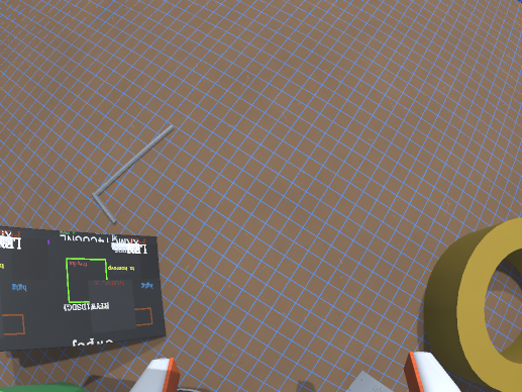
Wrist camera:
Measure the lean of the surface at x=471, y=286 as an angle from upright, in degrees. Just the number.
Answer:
90
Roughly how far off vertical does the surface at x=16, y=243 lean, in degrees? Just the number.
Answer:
43
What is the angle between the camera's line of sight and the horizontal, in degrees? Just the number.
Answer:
76
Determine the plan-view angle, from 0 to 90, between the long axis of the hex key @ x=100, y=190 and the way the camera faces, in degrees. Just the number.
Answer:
43
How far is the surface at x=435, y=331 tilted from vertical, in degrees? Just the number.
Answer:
0
